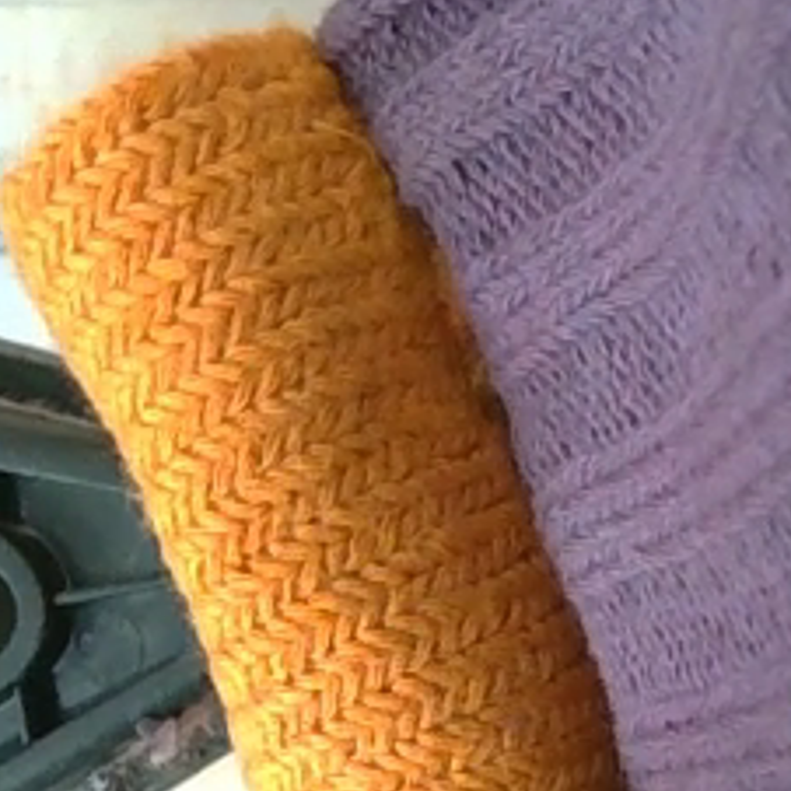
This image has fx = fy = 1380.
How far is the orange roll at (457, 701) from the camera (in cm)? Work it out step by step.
True size ~ 2.2 cm
Opposite edges: (245, 781), (586, 653)
Apparent size = sqrt((586 - 245)**2 + (781 - 653)**2) = 364 px
Depth = focal length * true size / apparent size = 1380 * 2.2 / 364 = 8.3 cm
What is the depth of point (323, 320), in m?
0.079
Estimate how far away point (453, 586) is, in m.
0.080
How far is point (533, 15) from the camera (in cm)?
7.5
